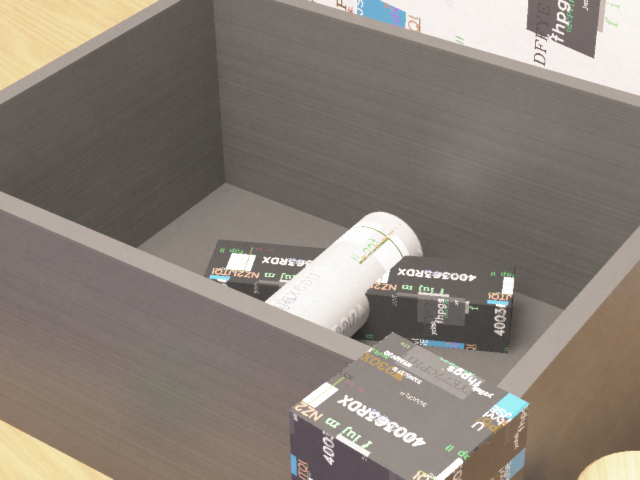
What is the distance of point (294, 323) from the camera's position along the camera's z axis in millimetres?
679

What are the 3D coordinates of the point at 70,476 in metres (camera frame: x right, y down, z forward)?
(-0.147, 0.139, 0.837)

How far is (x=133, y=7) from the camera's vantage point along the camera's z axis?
4.438 ft

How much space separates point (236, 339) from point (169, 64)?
0.339 meters

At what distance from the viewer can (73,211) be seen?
0.949 meters

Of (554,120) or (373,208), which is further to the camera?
(373,208)

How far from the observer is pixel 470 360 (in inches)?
35.93

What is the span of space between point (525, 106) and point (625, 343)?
204 mm

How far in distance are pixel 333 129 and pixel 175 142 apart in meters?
0.116

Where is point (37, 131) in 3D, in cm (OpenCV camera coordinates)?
(-17.8, -6.8, 89.4)

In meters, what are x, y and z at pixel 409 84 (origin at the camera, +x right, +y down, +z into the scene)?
(0.059, -0.102, 0.936)

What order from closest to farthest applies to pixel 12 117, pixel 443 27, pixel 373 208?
pixel 12 117 < pixel 373 208 < pixel 443 27

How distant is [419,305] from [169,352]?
0.221 meters

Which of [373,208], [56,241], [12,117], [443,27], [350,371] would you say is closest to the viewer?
[350,371]

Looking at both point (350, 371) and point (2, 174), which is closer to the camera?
point (350, 371)

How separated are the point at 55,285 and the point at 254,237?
0.279 metres

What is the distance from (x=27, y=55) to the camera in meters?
1.276

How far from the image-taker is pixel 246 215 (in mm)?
1054

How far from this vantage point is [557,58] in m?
1.255

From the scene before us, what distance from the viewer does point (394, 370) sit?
57.6 centimetres

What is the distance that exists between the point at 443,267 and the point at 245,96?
0.685 ft

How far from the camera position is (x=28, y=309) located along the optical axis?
2.616 feet

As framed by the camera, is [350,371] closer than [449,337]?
Yes
